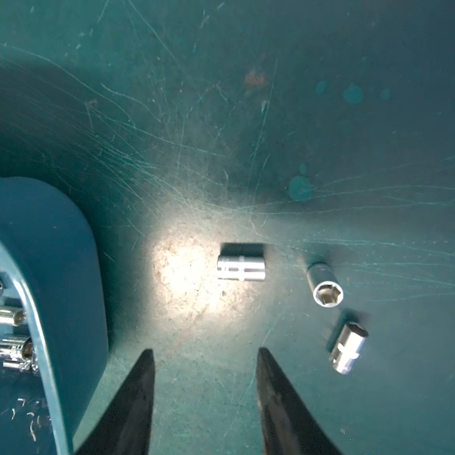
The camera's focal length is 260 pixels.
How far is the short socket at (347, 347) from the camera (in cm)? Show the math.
Real size ~ 2.7 cm
Edge pixels: (337, 371), (358, 325)
Size in pixels = sqrt((358 - 337)**2 + (371 - 325)**2) = 51 px
Distance = focal length * real size / size in pixels = 260 * 2.7 / 51 = 13.8 cm
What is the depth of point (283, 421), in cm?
6.9
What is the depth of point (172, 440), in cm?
20.1
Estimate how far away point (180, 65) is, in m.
0.127
